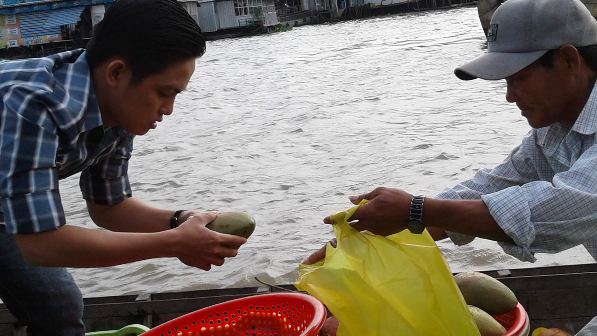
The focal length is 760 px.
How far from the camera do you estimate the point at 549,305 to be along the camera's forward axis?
306 cm

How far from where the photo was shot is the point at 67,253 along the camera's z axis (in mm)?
1805

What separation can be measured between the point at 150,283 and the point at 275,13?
42.3 metres

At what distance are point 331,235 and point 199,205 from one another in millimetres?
1980

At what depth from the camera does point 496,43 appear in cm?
190

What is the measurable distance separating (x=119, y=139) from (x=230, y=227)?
42 cm

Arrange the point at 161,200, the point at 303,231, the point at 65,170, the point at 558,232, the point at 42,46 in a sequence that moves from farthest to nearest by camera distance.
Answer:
the point at 42,46 → the point at 161,200 → the point at 303,231 → the point at 65,170 → the point at 558,232

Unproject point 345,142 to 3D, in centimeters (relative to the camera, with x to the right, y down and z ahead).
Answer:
(63, -34, 1018)

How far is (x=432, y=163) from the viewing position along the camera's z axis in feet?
27.7

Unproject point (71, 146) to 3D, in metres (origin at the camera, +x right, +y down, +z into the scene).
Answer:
(-0.58, -0.05, 1.96)

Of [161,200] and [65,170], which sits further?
[161,200]

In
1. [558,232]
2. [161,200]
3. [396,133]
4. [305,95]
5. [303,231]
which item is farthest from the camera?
[305,95]

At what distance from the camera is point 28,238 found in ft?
5.88

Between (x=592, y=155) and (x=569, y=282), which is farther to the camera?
(x=569, y=282)

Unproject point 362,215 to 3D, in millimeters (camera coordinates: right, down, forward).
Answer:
(147, 110, 1752)

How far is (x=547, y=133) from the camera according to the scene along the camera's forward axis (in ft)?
6.79

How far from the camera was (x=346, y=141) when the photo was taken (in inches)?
403

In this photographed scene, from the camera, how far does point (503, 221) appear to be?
1653 millimetres

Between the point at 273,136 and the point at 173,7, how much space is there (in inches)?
364

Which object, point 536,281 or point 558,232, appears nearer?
point 558,232

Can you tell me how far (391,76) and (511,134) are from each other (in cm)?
734

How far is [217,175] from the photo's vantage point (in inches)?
359

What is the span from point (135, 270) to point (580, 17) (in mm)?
4929
